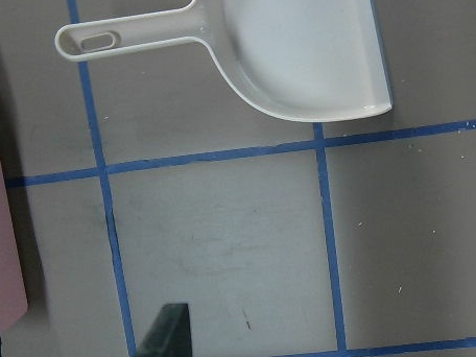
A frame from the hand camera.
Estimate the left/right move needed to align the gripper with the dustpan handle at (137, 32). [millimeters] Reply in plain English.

Lining my fingers up with the dustpan handle at (137, 32) takes a sideways move of 166 millimeters to the left.

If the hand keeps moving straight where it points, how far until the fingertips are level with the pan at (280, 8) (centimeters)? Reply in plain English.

Looking down the gripper's axis, the fingertips are behind the pan at (280, 8) by 37.7 centimeters.

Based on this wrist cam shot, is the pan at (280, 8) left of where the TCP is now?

yep

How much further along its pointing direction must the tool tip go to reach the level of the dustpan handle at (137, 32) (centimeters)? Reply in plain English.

Depth-wise, along the approach, the dustpan handle at (137, 32) lies in front of the fingers by 30.5 centimeters.

